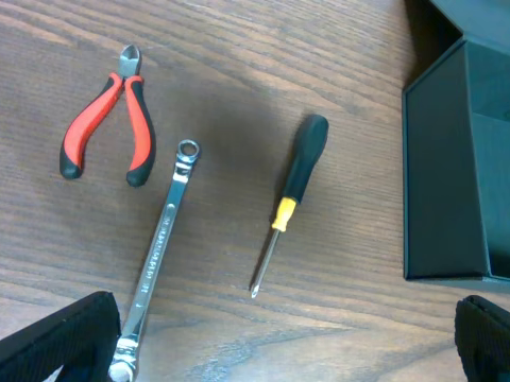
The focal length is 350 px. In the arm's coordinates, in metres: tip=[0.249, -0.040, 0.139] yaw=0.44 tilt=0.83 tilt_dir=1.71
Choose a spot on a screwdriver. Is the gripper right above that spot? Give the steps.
Screwdriver: pixel (312, 132)
Spot straight below the gripper: (217, 308)
Offset right in the picture ~ 0.062 m
Offset up in the picture ~ 0.133 m
Picture right, in the arm's axes = (cos(yaw), sin(yaw)) = (cos(0.44), sin(0.44)) = (0.905, 0.426)
Picture up, in the arm's axes = (-sin(yaw), cos(yaw)) = (-0.426, 0.905)
Move = offset right * picture right + offset up * picture up = 0.062 * (0.905, 0.426) + 0.133 * (-0.426, 0.905) = (-0.001, 0.147) m
New position = tip + move = (0.249, -0.040) + (-0.001, 0.147) = (0.248, 0.107) m
Length of the move = sqrt((-0.001)**2 + 0.147**2) = 0.147 m
Lined up (within 0.02 m)? 0.147 >= 0.02, so no
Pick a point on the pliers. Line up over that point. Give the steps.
Pliers: pixel (123, 80)
Spot straight below the gripper: (217, 308)
Offset right in the picture ~ -0.080 m
Offset up in the picture ~ 0.156 m
Picture right, in the arm's axes = (cos(yaw), sin(yaw)) = (cos(0.44), sin(0.44)) = (0.905, 0.426)
Picture up, in the arm's axes = (-sin(yaw), cos(yaw)) = (-0.426, 0.905)
Move = offset right * picture right + offset up * picture up = -0.080 * (0.905, 0.426) + 0.156 * (-0.426, 0.905) = (-0.139, 0.107) m
New position = tip + move = (0.249, -0.040) + (-0.139, 0.107) = (0.110, 0.067) m
Length of the move = sqrt((-0.139)**2 + 0.107**2) = 0.175 m
Already lined up (within 0.02 m)? 0.175 >= 0.02, so no
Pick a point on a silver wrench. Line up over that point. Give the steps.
Silver wrench: pixel (123, 362)
Spot straight below the gripper: (217, 308)
Offset right in the picture ~ -0.054 m
Offset up in the picture ~ -0.031 m
Picture right, in the arm's axes = (cos(yaw), sin(yaw)) = (cos(0.44), sin(0.44)) = (0.905, 0.426)
Picture up, in the arm's axes = (-sin(yaw), cos(yaw)) = (-0.426, 0.905)
Move = offset right * picture right + offset up * picture up = -0.054 * (0.905, 0.426) + (-0.031) * (-0.426, 0.905) = (-0.036, -0.051) m
New position = tip + move = (0.249, -0.040) + (-0.036, -0.051) = (0.213, -0.091) m
Length of the move = sqrt((-0.036)**2 + (-0.051)**2) = 0.062 m
Already lined up (within 0.02 m)? 0.062 >= 0.02, so no
